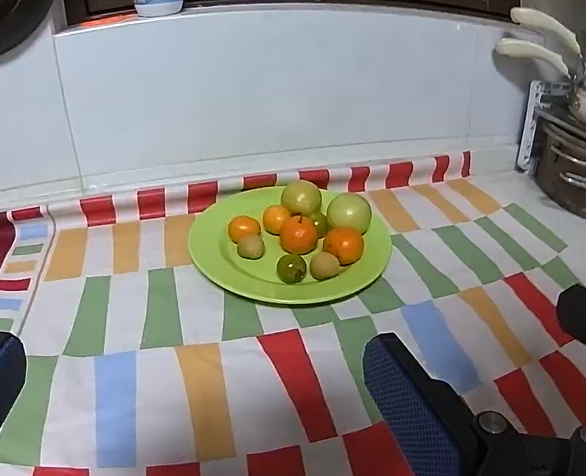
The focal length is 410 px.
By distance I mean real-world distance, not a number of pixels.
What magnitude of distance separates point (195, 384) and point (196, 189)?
0.27m

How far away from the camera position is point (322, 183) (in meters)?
0.55

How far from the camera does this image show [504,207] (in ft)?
1.73

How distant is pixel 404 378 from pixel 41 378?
30.2 centimetres

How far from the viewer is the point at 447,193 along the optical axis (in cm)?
57.8

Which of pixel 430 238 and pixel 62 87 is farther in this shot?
pixel 430 238

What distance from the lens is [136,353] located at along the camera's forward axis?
313 mm

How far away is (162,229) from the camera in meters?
0.48

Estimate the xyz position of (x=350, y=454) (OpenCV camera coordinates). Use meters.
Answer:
(0.046, 0.146, 0.252)

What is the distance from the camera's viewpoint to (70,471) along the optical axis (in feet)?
0.70

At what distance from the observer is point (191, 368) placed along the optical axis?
1.006ft

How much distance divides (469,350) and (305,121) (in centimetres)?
34.2

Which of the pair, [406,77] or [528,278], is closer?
[528,278]

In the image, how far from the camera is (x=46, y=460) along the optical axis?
21.4 centimetres

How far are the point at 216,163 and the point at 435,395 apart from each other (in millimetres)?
467

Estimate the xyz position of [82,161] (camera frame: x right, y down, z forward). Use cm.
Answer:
(-25.8, -9.5, 45.2)

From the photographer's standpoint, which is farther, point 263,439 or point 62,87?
point 62,87

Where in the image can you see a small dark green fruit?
[291, 268]

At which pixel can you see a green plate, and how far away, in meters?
[366, 277], 0.388 meters
